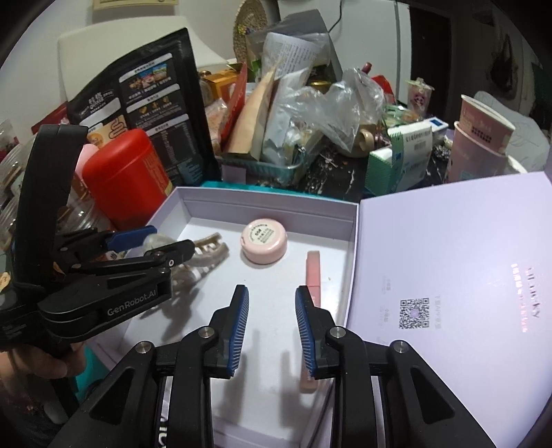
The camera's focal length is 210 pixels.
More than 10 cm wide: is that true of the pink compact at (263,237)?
No.

